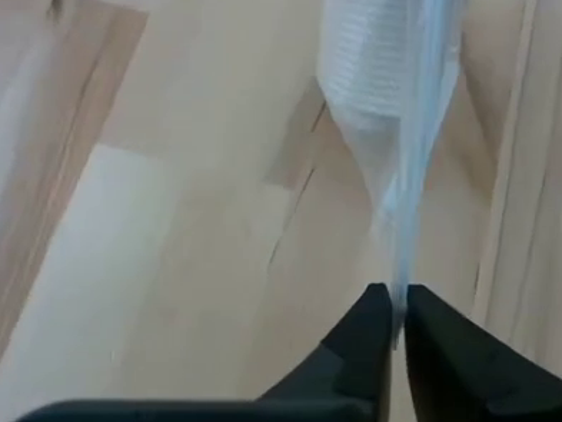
The range from the camera to the spot at pixel x=65, y=331 is 20.4 cm.
The range from the camera to the spot at pixel x=139, y=321 is 20.4 cm.
The range from the camera to the spot at pixel x=306, y=145 is 22.2 cm.
The range from the camera to the spot at pixel x=255, y=10 is 24.3 cm.
The range from the camera to the spot at pixel x=29, y=70 is 23.8 cm.
The range from the camera to the spot at pixel x=60, y=108 is 23.2 cm.
The 3D distance between the spot at pixel x=255, y=10 and the spot at pixel x=65, y=331 comes to 17.3 cm.
